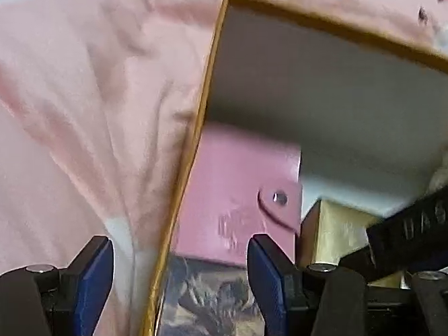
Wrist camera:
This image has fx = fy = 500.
The Euclidean distance from the pink card holder @ 242,190 to the box @ 373,108 measures 10.7 cm.
From the image, the width of the pink card holder @ 242,190 is estimated at 7.4 cm.
